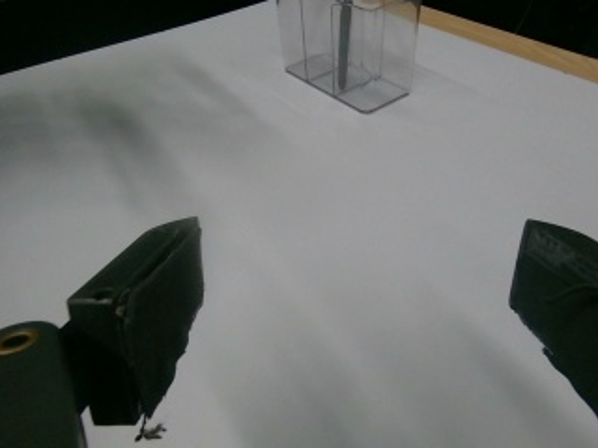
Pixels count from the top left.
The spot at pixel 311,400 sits 19 cm from the camera.
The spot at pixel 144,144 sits 35 cm from the camera.
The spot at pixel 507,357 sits 19 cm from the camera.
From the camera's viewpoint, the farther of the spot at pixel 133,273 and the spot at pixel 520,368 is the spot at pixel 520,368.
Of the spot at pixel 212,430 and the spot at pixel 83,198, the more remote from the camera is the spot at pixel 83,198.
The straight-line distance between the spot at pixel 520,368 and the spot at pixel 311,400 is 10 cm.
